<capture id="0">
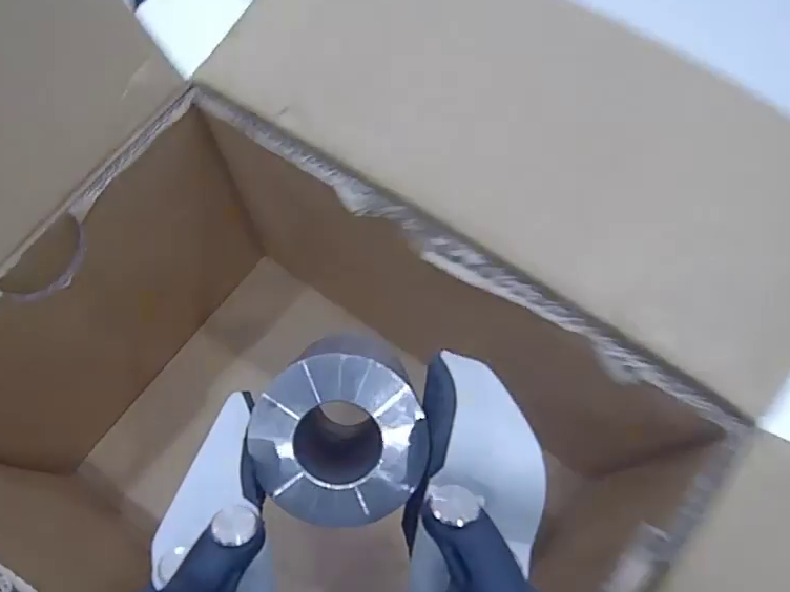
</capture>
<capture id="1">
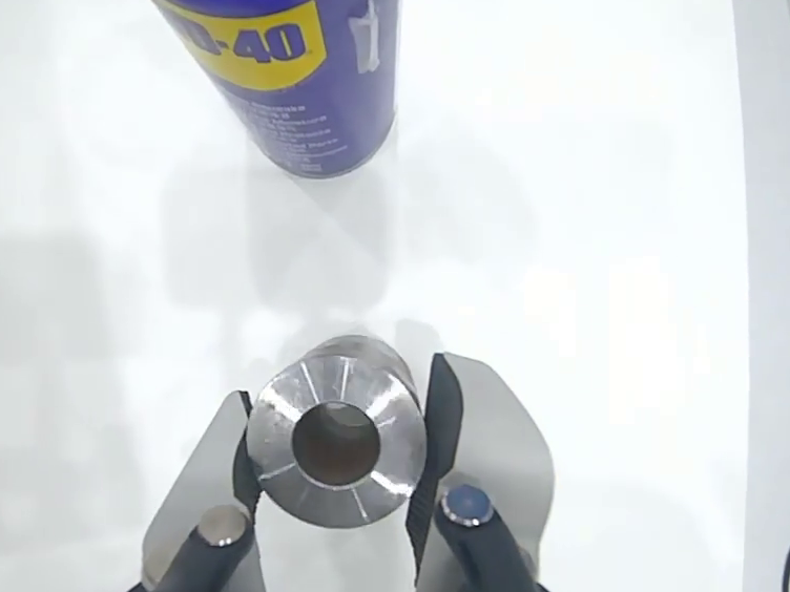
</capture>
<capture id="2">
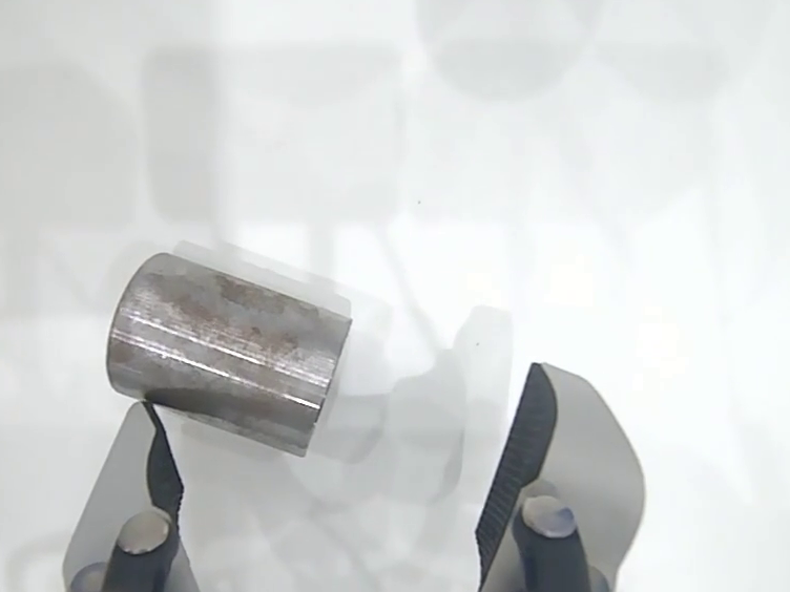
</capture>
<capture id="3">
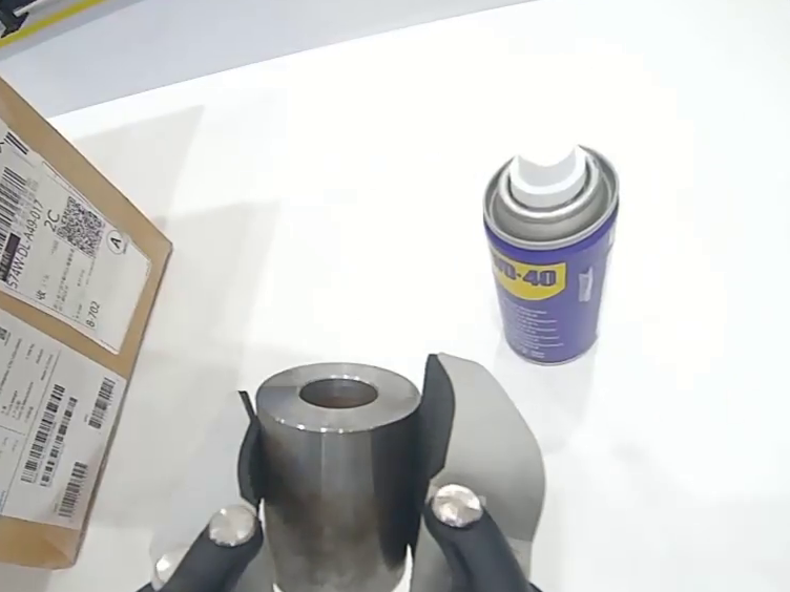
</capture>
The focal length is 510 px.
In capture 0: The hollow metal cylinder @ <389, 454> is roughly 4 cm across.
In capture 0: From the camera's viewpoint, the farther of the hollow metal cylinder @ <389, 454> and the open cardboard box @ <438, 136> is the open cardboard box.
